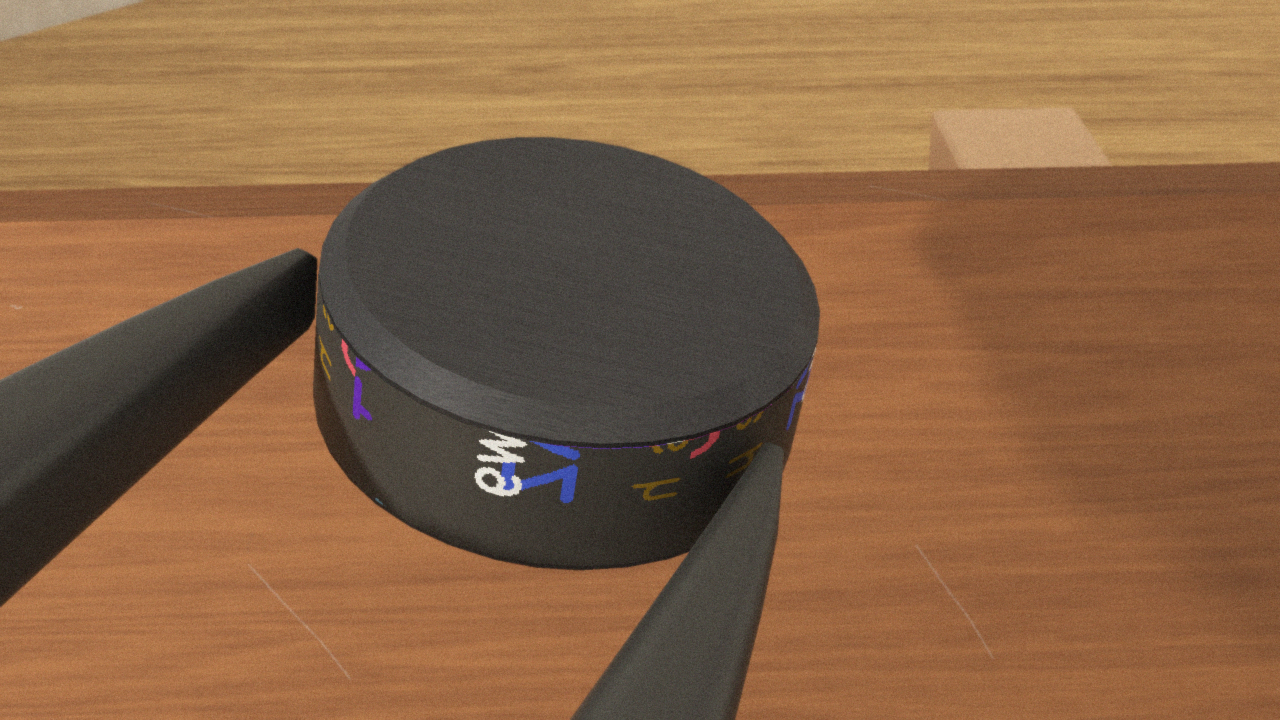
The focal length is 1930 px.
(1) Is the separation between the can @ (557,349) and the camera under 0.6 meters? (Y/N)
Solution: Y
(2) I need to know which of pixel (508,567) and pixel (435,314) is farther from the camera. Reply in plain English.
Solution: My answer is pixel (508,567).
(3) distance camera pixel (56,454)
Reply in plain English.
Solution: Looks like 0.282 meters.
(4) Which one is less deep in the scene, pixel (963,69) or pixel (1261,373)? Reply in plain English.
Solution: Pixel (1261,373) is the nearer one.
